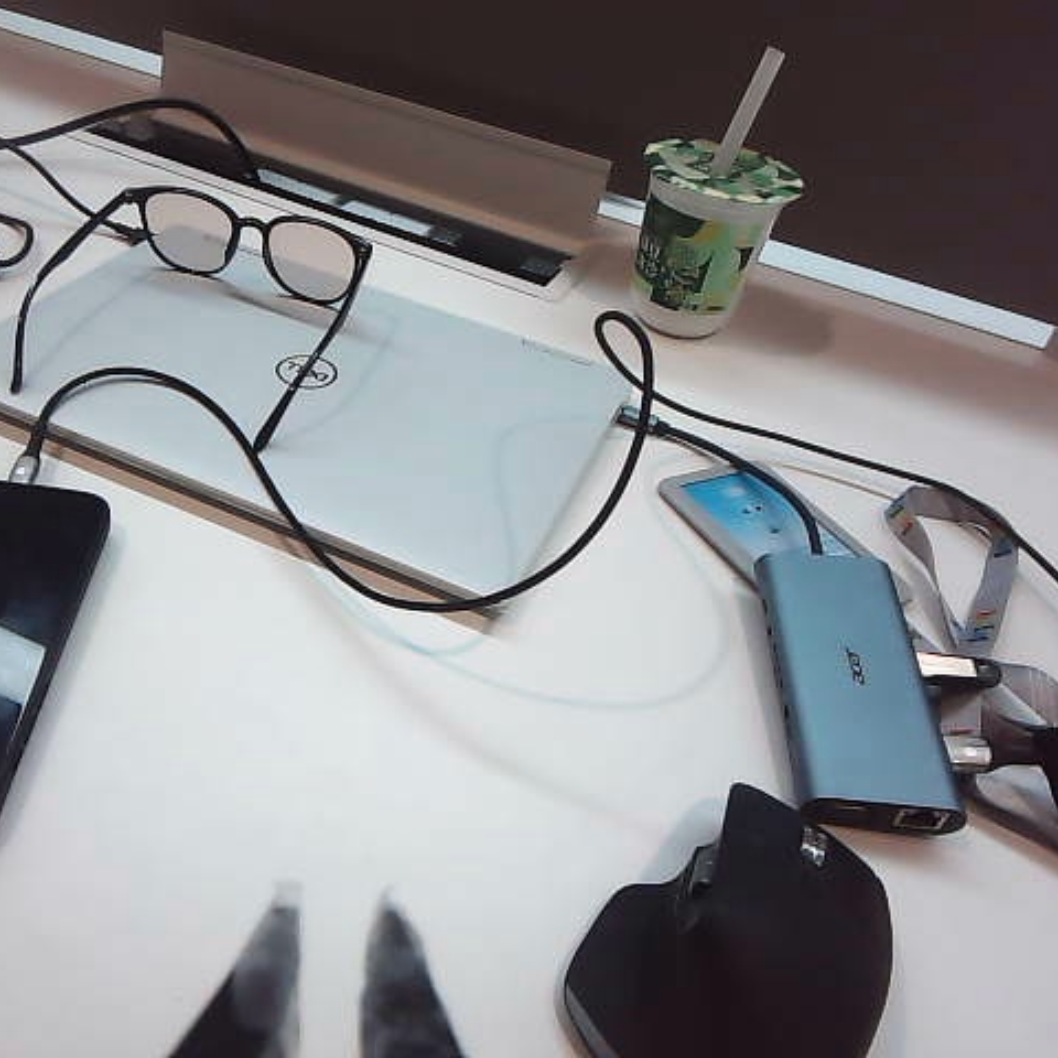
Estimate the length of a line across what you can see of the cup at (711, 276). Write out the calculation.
Physical size ~ 9.4 cm
Edge pixels: (706, 334), (722, 176)
Apparent size = sqrt((722 - 706)**2 + (334 - 176)**2) = 159 px
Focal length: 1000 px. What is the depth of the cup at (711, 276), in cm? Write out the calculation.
Distance = focal length * physical size / apparent size = 1000 * 9.4 / 159 = 59.1 cm
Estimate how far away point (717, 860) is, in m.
0.29
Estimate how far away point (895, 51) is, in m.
0.60
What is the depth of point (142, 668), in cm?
36.6
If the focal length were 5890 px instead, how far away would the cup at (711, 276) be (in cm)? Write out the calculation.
Distance = focal length * physical size / apparent size = 5890 * 9.4 / 159 = 348.2 cm
